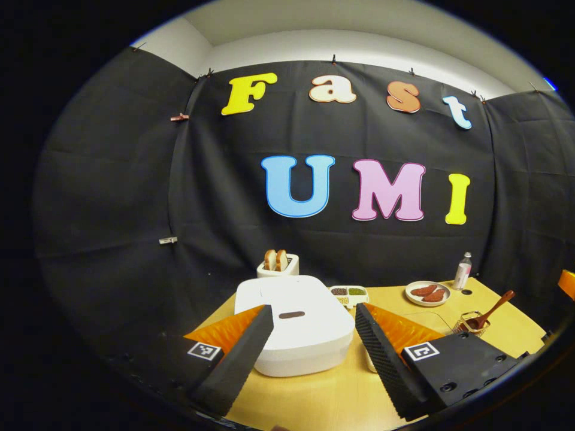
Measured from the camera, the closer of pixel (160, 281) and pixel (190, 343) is pixel (190, 343).
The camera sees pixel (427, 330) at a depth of 2.7 inches.
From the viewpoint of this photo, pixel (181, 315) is 31.5 inches away.
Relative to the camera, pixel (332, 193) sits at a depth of 31.4 inches.
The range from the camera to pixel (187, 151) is 34.1 inches.
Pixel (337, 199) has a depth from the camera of 31.3 inches.
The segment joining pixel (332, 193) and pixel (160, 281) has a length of 37.6 inches.
